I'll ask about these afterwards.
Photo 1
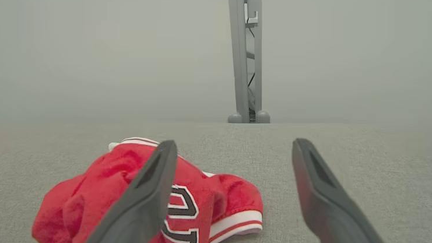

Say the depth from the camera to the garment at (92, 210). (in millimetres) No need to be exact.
191 millimetres
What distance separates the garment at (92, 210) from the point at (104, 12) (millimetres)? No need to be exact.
634 millimetres
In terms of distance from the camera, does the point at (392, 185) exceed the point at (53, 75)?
no
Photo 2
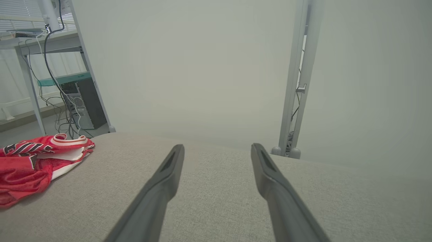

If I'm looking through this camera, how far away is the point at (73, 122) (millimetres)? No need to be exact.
1649 millimetres
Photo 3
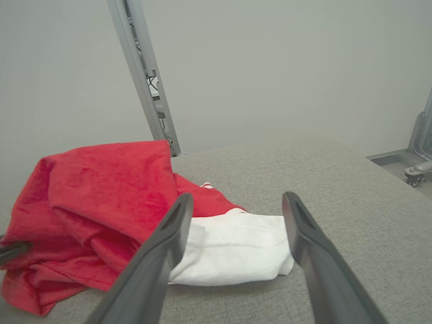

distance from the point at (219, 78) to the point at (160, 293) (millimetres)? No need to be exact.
683 millimetres
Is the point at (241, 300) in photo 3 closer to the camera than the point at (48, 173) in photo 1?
yes
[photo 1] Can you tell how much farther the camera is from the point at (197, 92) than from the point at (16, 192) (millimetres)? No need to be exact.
413 millimetres
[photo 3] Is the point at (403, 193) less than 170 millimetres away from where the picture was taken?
no
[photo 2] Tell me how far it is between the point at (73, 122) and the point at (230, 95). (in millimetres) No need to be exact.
1787 millimetres
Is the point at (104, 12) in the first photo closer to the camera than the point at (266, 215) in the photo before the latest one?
no
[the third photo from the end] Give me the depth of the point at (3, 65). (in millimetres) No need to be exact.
803 millimetres
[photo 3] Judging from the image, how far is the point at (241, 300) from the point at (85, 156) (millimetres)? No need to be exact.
194 millimetres
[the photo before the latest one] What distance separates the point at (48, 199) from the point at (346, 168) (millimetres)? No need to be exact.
641 millimetres
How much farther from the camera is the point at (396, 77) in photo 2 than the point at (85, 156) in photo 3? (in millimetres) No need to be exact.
251 millimetres
